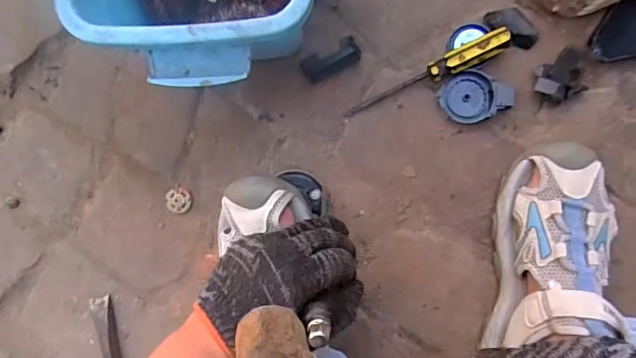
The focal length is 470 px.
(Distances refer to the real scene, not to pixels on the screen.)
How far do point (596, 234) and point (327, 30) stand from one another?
324 millimetres

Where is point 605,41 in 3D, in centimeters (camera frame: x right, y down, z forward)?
(28.1, -13.4, 46.1)

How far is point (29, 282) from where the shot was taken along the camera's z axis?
0.530 m

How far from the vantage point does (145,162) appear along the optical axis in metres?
0.515

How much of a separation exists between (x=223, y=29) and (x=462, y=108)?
26.1 cm

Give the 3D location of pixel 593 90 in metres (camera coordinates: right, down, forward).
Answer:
(0.277, -0.089, 0.474)

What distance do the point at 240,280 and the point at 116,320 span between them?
10.49 inches

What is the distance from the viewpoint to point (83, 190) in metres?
0.528

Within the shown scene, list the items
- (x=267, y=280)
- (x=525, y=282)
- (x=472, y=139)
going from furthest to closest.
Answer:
1. (x=472, y=139)
2. (x=525, y=282)
3. (x=267, y=280)

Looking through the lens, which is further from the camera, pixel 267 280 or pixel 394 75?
pixel 394 75

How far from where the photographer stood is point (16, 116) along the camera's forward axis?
0.531 metres

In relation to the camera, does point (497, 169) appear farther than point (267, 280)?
Yes

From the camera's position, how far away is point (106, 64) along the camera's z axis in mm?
509

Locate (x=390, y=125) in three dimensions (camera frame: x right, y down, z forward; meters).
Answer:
(0.077, -0.057, 0.497)

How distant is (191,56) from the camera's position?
1.270ft

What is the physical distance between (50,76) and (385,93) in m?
0.370

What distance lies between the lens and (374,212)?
19.67 inches

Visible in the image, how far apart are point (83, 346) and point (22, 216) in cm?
16.2

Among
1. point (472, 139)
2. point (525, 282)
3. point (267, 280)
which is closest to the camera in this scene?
point (267, 280)

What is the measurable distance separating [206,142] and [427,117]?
0.774 ft

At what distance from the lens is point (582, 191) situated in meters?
0.426

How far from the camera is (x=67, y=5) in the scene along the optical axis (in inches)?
13.75
